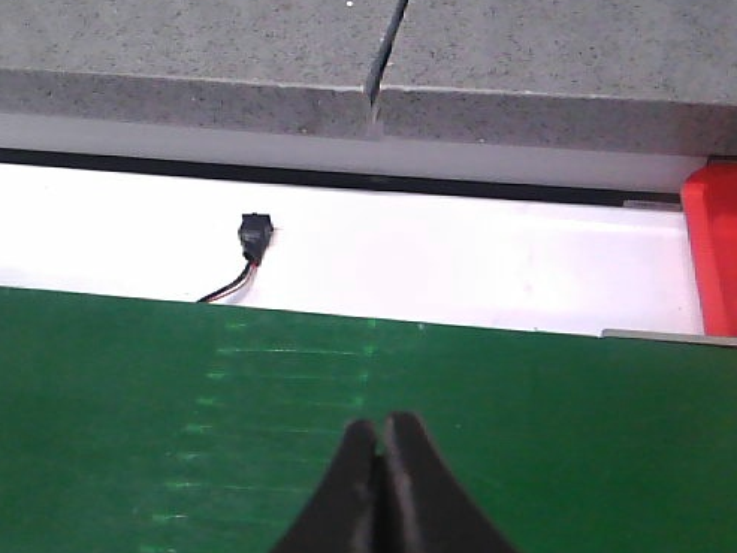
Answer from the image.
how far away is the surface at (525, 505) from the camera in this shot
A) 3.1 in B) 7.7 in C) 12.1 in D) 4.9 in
C
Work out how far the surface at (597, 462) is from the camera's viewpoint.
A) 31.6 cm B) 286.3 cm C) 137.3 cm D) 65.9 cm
A
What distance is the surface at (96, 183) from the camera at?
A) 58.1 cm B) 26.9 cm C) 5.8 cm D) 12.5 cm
A
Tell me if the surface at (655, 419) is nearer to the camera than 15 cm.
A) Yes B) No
B
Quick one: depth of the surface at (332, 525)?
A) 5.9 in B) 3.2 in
B
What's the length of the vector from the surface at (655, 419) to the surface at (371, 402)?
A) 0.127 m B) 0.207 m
A
